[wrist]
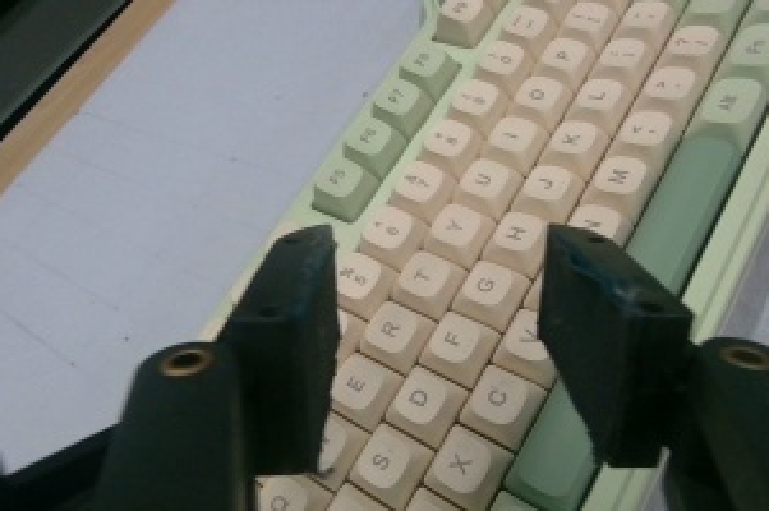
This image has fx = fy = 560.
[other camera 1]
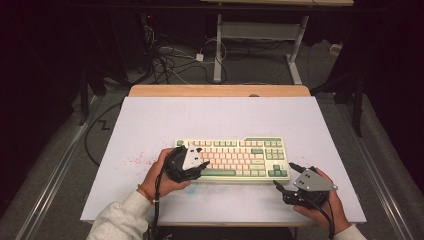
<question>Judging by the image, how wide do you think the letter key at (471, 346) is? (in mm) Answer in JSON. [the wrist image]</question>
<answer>{"answer_mm": 16}</answer>
